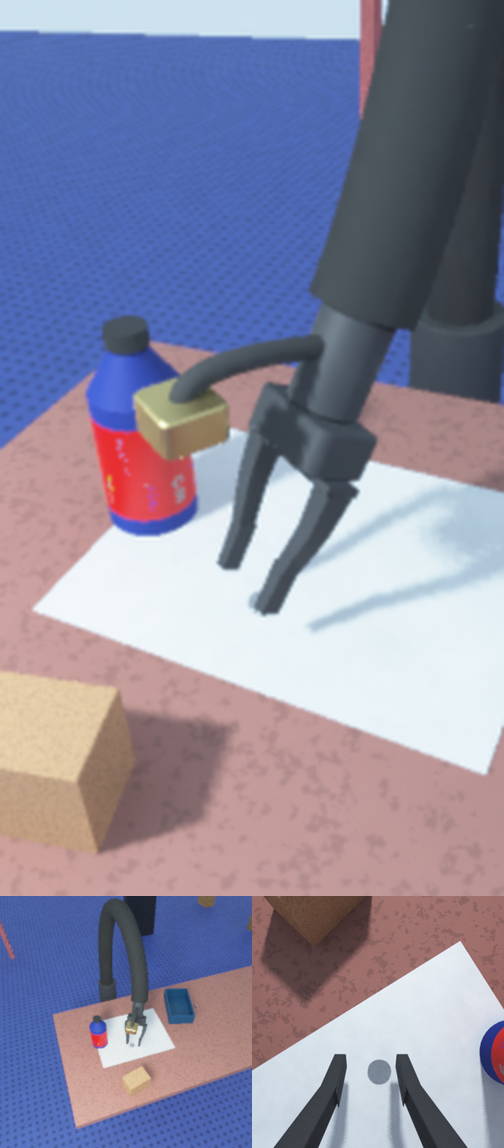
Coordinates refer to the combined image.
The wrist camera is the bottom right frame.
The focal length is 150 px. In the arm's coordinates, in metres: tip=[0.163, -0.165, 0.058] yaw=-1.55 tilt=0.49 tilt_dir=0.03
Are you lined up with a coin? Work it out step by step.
Coin: at (379, 1071)
Going straight down, the gripper lands at: (371, 1053)
Error right in the image ≈ 0.008 m
Error up in the image ≈ -0.016 m
Image right, in the arm's axes = (cos(yaw), sin(yaw)) = (cos(-1.55), sin(-1.55)) = (0.021, -1.000)
Image up, in the arm's axes = (-sin(yaw), cos(yaw)) = (1.000, 0.021)
Move = error right × image right + error up × image up = 0.008 × (0.021, -1.000) + (-0.016) × (1.000, 0.021) = (-0.016, -0.008) m
New position = tip + move = (0.163, -0.165) + (-0.016, -0.008) = (0.147, -0.173) m
Length of the move = √((-0.016)² + (-0.008)²) = 0.018 m
Lined up (within 0.02 m)? 0.018 < 0.02, so yes
